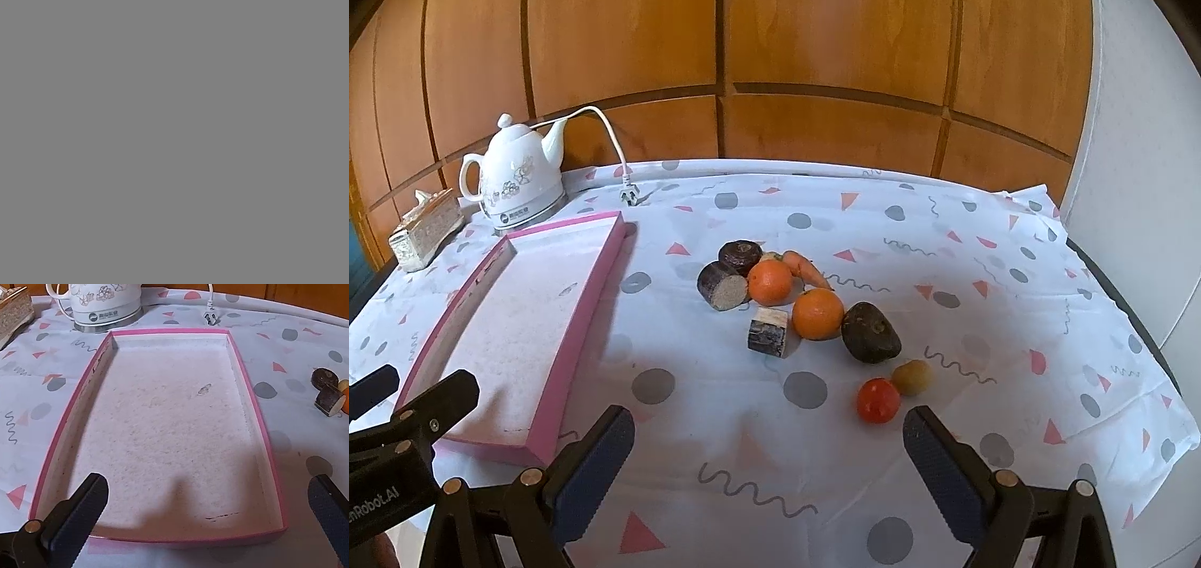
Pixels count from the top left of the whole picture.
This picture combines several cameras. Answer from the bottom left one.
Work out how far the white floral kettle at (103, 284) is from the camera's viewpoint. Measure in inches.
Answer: about 14 inches
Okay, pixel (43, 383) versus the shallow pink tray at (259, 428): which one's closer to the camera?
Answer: the shallow pink tray at (259, 428)
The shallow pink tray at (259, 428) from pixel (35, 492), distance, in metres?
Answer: about 0.20 metres
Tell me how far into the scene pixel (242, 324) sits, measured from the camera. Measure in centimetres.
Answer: about 42 centimetres
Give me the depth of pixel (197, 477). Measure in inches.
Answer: about 8 inches
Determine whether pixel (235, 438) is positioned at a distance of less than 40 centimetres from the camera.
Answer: yes
